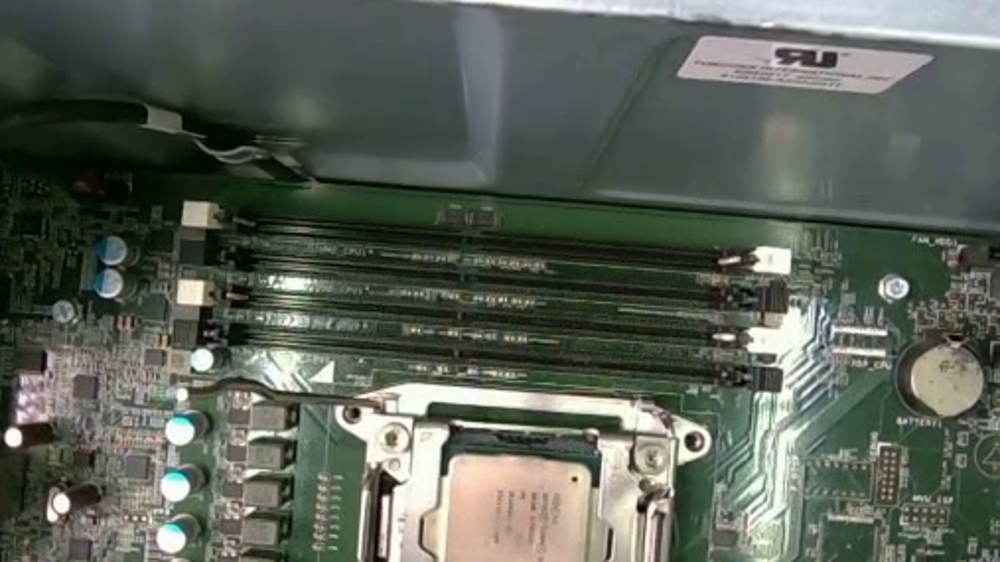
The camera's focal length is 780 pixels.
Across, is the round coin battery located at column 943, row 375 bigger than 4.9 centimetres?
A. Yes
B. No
B
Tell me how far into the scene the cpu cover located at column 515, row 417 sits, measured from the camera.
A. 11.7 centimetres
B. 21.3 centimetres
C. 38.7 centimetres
B
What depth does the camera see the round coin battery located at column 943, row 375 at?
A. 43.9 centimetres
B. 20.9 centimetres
B
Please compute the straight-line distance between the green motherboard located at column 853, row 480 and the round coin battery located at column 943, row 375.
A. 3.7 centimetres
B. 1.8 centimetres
A
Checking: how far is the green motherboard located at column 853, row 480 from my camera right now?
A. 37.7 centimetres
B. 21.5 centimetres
B
